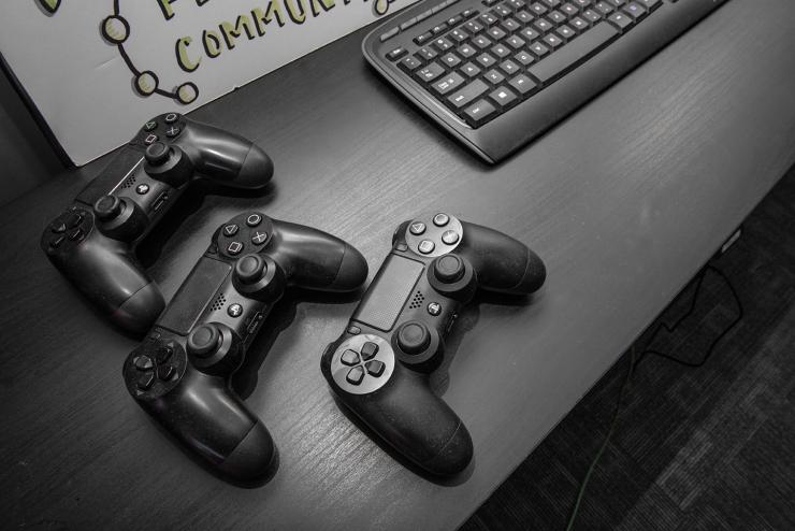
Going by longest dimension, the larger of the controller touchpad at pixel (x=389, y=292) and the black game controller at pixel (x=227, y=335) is the black game controller.
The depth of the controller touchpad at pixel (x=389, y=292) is 63.2 cm.
